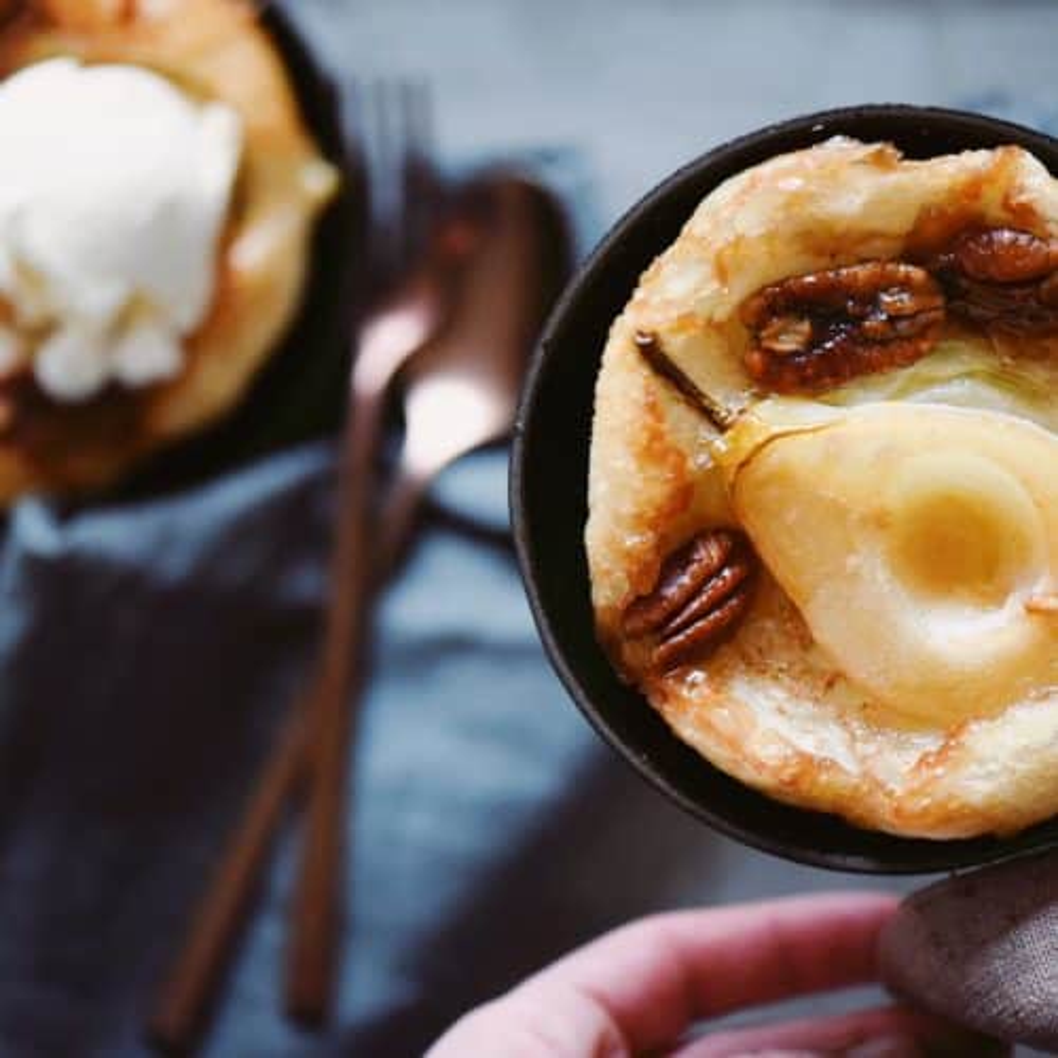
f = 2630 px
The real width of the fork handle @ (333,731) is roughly 0.9 cm.
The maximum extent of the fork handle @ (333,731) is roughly 13.0 cm.
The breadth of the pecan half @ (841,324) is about 1.6 cm.
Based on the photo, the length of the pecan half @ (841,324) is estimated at 3.0 cm.
